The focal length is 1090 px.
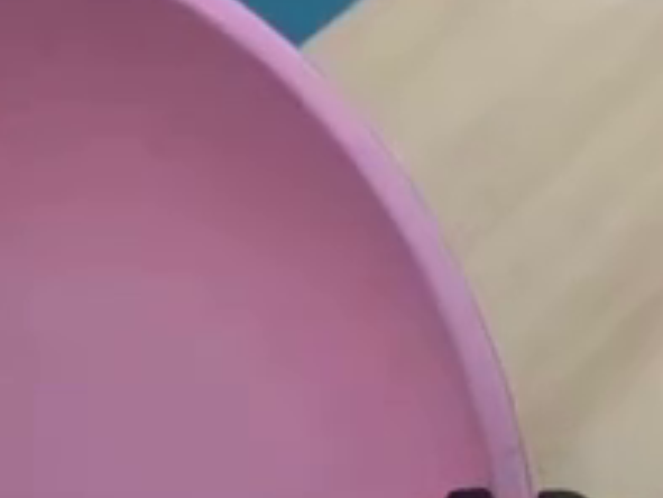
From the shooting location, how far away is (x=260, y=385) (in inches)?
5.28

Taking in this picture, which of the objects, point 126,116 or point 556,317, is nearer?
point 126,116

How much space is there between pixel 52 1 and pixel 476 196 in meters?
0.207

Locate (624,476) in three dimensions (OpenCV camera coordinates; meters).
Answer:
(0.073, 0.056, 0.262)

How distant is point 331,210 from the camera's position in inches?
4.59

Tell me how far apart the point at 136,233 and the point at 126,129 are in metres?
0.014

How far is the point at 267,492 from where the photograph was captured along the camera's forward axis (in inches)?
5.31

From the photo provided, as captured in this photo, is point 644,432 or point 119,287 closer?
point 119,287

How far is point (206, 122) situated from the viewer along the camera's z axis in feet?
0.401

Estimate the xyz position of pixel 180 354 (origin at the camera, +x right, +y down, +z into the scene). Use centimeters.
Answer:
(-1.9, 1.4, 13.9)

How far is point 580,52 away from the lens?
1.134 feet

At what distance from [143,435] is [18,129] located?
4.1 centimetres

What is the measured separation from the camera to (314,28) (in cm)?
40.1

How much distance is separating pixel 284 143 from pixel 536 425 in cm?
17.3

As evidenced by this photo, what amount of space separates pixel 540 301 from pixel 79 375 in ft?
0.568

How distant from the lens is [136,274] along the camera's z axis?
0.453ft

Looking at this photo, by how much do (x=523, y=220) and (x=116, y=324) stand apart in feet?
0.612

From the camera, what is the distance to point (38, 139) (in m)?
0.134

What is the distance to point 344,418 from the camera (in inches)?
5.02

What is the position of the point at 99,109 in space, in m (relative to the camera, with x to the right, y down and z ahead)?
(-0.026, -0.015, 0.128)

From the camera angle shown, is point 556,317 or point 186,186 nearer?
point 186,186
